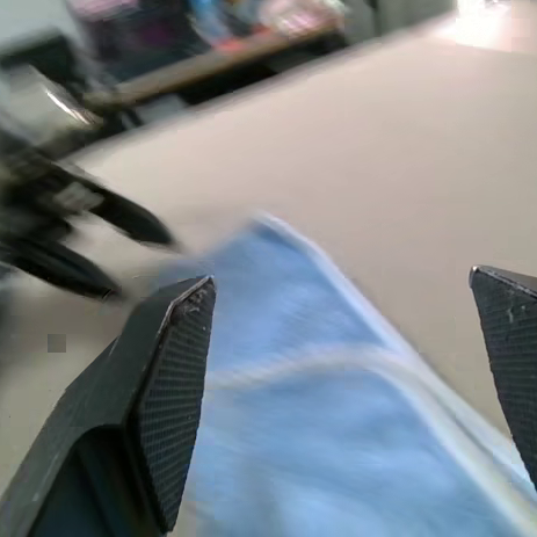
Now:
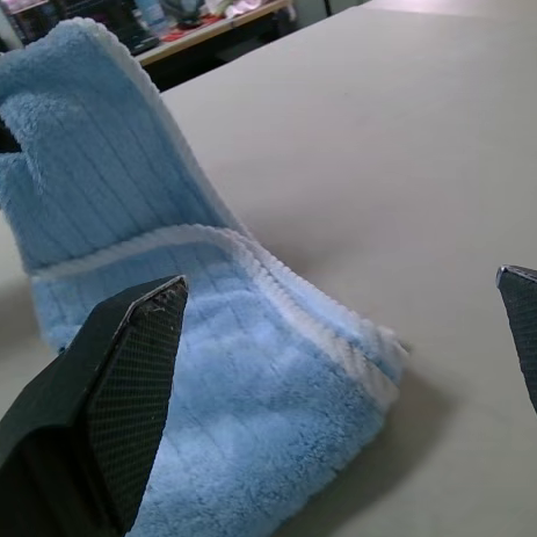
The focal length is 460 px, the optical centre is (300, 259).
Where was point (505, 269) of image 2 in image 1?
on the gripper
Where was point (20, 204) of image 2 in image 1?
moved
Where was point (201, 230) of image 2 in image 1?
moved
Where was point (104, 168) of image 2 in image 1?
moved
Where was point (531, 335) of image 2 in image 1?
on the gripper
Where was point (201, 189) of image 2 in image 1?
moved
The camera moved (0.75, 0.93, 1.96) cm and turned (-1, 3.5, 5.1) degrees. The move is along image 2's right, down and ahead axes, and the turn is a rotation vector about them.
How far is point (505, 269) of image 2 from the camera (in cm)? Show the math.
Same point in image 1: it moves with the camera, so can't triangulate
Estimated depth ≈ 9.8 cm
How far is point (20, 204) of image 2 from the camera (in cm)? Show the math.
Same point in image 1: it moved, so can't triangulate
Estimated depth ≈ 21.8 cm
